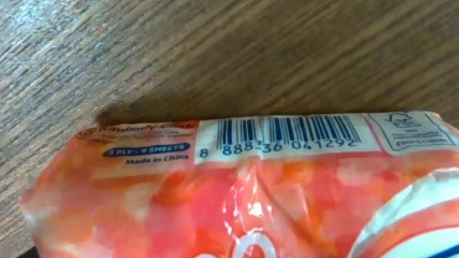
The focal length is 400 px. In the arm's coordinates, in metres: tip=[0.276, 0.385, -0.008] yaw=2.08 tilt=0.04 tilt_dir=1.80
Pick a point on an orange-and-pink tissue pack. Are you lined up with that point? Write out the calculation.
Orange-and-pink tissue pack: pixel (266, 207)
Going straight down, the gripper lands at: (260, 210)
Offset right in the image ~ 0.001 m
Offset up in the image ~ 0.026 m
Image right, in the arm's axes = (cos(yaw), sin(yaw)) = (cos(2.08), sin(2.08)) = (-0.487, 0.873)
Image up, in the arm's axes = (-sin(yaw), cos(yaw)) = (-0.873, -0.487)
Move = offset right * image right + offset up * image up = 0.001 * (-0.487, 0.873) + 0.026 * (-0.873, -0.487) = (-0.023, -0.012) m
Target = tip + move = (0.276, 0.385) + (-0.023, -0.012) = (0.253, 0.373) m
Length of the move = sqrt((-0.023)**2 + (-0.012)**2) = 0.026 m
Lined up (within 0.02 m)? 0.026 >= 0.02, so no
